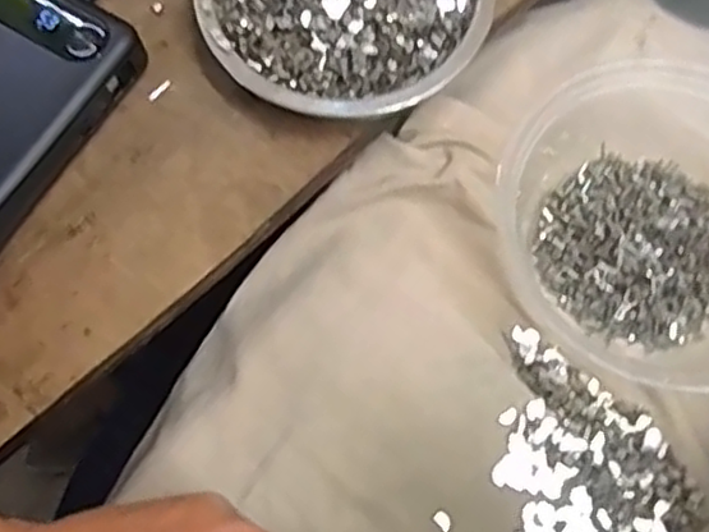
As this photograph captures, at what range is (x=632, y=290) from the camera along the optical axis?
34.6 cm

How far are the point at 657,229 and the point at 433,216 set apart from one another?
0.098 metres

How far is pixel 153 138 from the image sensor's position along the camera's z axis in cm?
34.6

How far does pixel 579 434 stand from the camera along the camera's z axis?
12.95 inches

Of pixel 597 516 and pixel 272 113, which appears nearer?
pixel 597 516

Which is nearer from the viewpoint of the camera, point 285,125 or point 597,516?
point 597,516

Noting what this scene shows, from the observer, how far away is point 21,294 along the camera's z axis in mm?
329

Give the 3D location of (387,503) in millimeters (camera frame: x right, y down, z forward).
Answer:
(13, 92, 325)

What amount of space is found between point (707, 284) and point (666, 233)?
0.028 metres

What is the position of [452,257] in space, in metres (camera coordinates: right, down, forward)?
(0.043, -0.004, 0.353)

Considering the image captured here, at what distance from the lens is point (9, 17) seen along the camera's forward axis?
339 mm

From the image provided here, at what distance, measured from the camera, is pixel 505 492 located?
323 millimetres

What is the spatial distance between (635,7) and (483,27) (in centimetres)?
12.3

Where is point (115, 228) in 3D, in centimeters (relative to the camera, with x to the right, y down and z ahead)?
(-9.7, -1.6, 33.6)

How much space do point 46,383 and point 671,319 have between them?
25.4cm

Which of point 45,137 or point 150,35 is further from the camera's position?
point 150,35

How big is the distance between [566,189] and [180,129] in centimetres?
17.2

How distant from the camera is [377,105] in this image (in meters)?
0.322

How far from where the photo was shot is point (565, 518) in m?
0.318

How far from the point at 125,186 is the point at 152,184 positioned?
11mm

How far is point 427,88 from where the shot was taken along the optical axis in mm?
323
